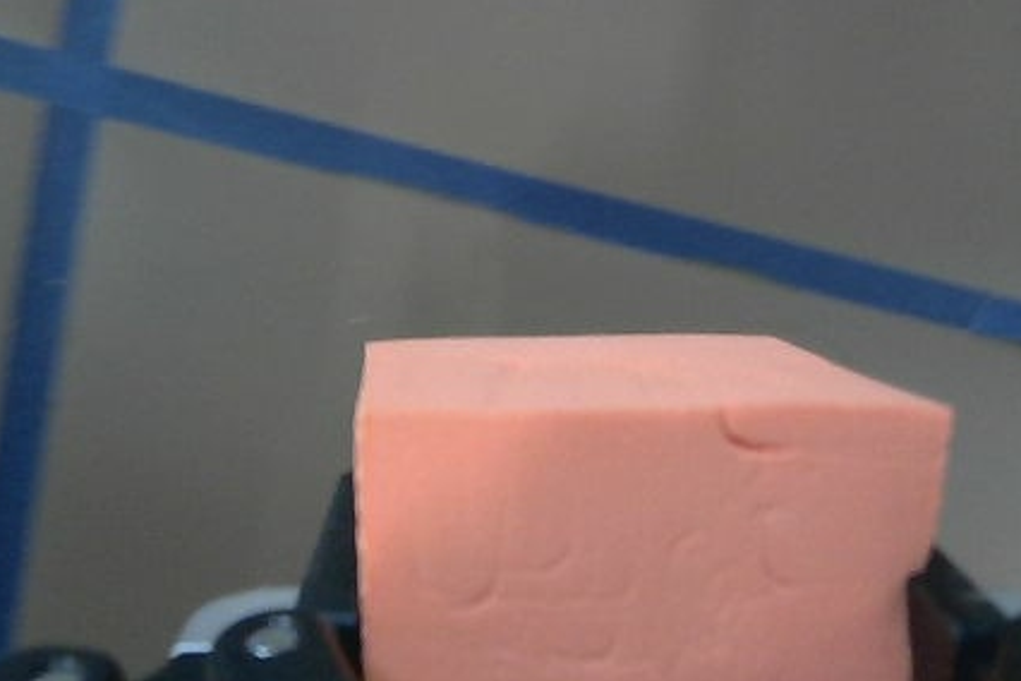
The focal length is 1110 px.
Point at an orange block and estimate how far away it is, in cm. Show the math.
Pixel: (638, 547)
Edges: (360, 586), (902, 586)
Size in the image = 902 - 360 = 542 px
Real size ~ 5.9 cm
Distance = focal length * real size / size in the image = 1110 * 5.9 / 542 = 12.1 cm
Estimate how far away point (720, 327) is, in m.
0.244
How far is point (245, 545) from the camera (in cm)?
23.4
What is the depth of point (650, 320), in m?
0.241
